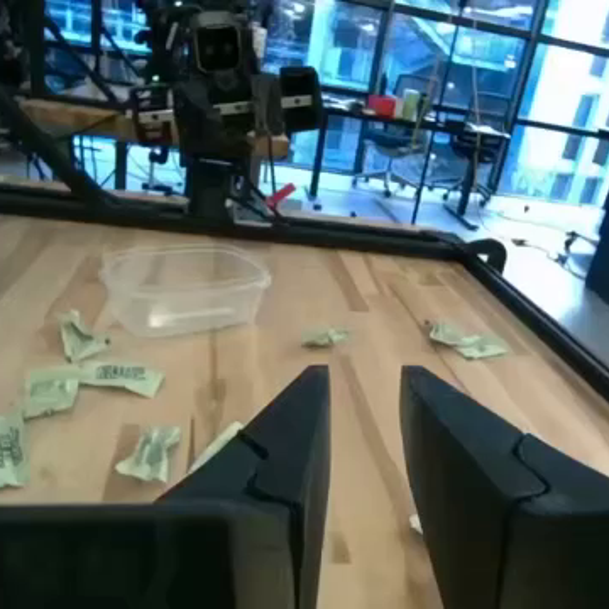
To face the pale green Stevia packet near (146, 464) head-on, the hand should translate 11.3 centimetres left and 14.1 centimetres down.
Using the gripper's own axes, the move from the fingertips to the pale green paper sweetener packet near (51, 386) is 19.7 centimetres left, 12.9 centimetres down and 23.2 centimetres forward.
